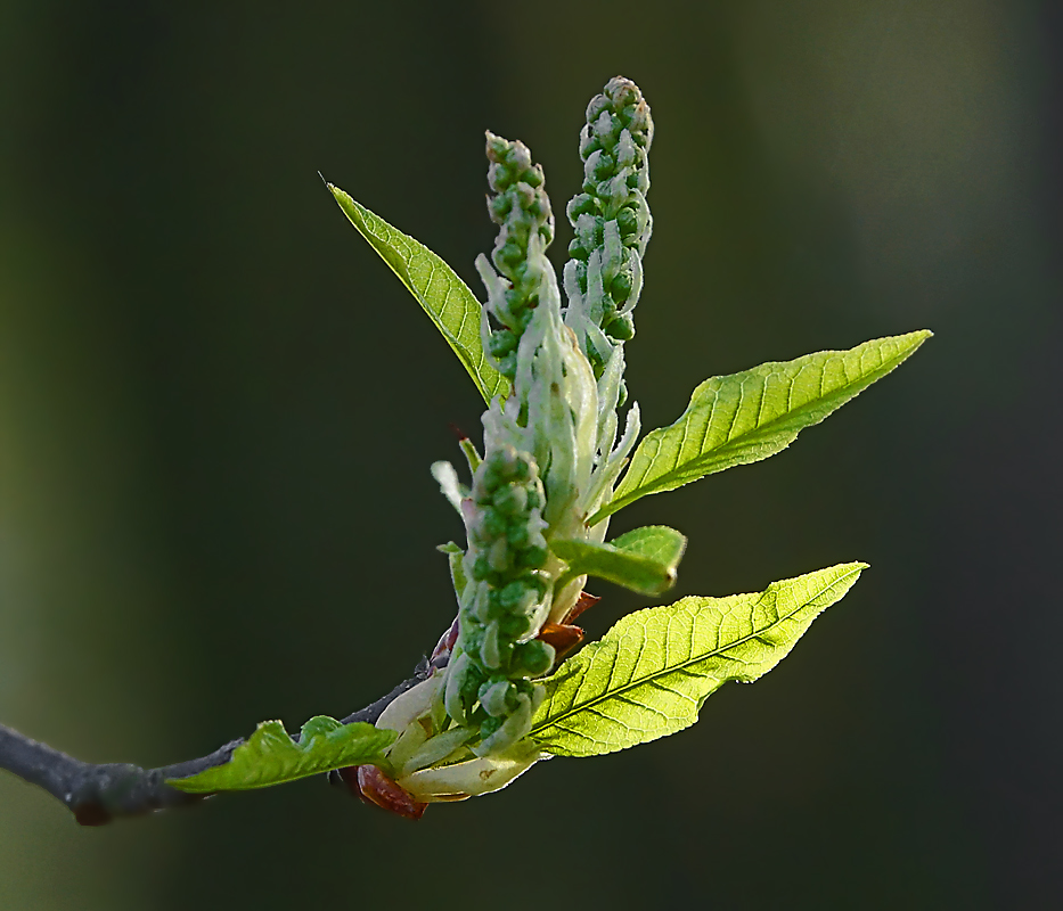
(1) So how long's the flower bud cluster located at (503, 600)?
Solution: 0.7 in.
(2) How far is the green leaf located at (755, 416) from the flower bud cluster located at (503, 600)?
Solution: 0.9 in.
(3) Quick check: width of the flower bud cluster located at (503, 600)?
Solution: 0.2 in.
(4) depth from camera for the flower bud cluster located at (503, 600)
Solution: 3.5 in.
(5) Determine the length of the green leaf located at (755, 416).
Solution: 1.0 in.
(6) Could you tell me the width of the unopened flower spike located at (610, 222)?
Solution: 0.2 in.
